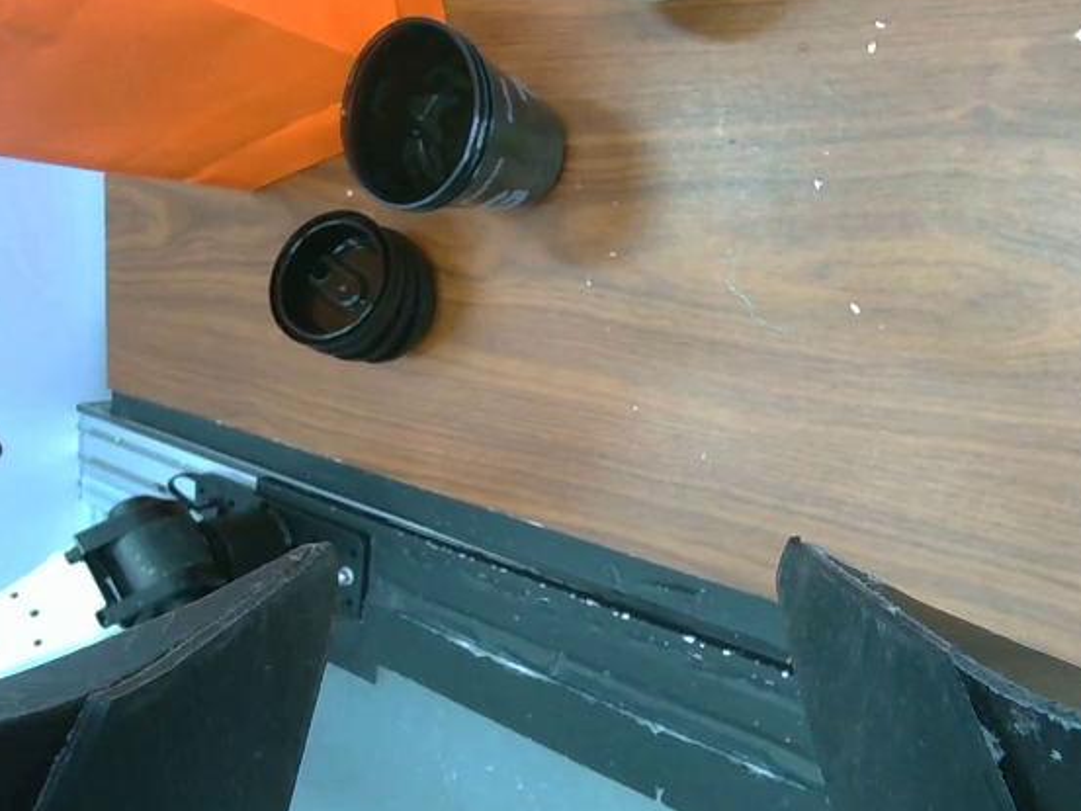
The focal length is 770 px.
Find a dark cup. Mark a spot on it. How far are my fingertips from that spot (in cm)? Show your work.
Where the fingertips would meet: pixel (555, 556), depth ≈ 14.9 cm
Dark cup: pixel (440, 129), depth ≈ 43.0 cm
Ahead = object depth − fingertip depth = 43.0 − 14.9 = 28.1 cm
Right of the fingertips ≈ -6.7 cm
Down from the fingertips ≈ -20.5 cm
Total distance = √(ahead² + right² + down²) = √(28.1² + (-6.7)² + (-20.5)²) = 35.4 cm
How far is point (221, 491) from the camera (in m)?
0.65
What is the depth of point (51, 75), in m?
0.36
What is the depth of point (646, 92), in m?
0.42
